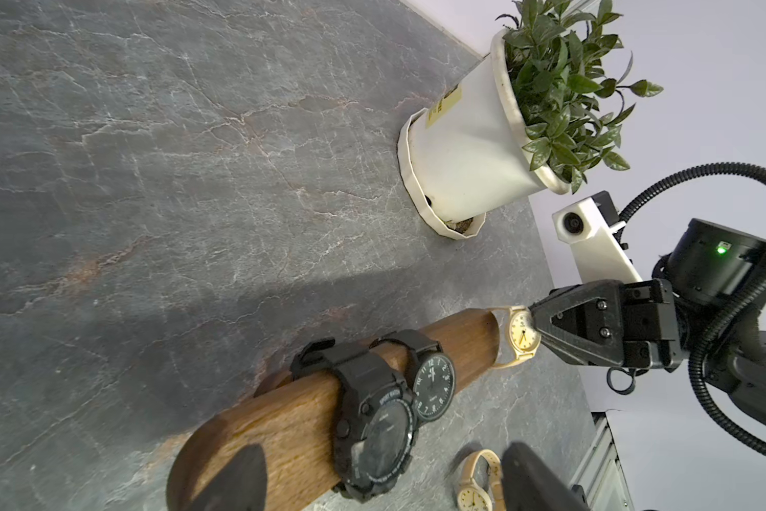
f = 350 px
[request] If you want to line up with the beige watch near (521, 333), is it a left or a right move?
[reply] right
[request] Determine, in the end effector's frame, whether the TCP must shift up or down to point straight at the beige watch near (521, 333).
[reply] down
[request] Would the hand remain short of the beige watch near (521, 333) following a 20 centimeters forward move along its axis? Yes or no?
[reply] no
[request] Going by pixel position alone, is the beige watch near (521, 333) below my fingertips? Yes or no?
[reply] no
